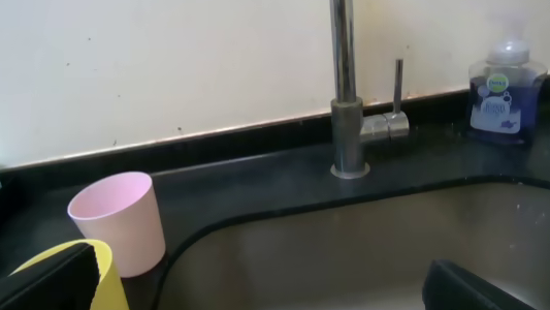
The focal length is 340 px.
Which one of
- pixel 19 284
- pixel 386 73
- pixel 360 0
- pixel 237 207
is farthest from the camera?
pixel 386 73

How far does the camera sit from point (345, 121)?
0.408 meters

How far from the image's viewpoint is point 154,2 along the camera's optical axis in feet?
1.377

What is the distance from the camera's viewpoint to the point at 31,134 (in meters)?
0.475

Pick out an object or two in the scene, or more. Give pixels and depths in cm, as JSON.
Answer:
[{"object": "blue soap bottle", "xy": [505, 92], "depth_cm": 45.3}, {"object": "plain cream wall", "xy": [138, 45], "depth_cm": 43.9}]

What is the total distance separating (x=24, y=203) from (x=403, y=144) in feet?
1.861

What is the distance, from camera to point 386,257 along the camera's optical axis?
1.433 feet

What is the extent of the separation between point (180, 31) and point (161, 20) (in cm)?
2.7

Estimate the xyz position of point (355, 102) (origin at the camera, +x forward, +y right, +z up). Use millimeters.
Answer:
(407, 95, 62)

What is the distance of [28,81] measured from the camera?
0.444 meters

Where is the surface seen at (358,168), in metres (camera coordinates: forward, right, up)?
(0.435, 0.106, -0.018)

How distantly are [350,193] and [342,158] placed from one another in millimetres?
49

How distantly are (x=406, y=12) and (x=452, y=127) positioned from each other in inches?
7.28

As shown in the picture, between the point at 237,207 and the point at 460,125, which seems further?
the point at 460,125

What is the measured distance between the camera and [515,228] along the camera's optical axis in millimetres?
417

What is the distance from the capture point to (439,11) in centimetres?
47.8

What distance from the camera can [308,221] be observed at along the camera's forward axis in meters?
0.403

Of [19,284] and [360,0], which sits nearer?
[19,284]
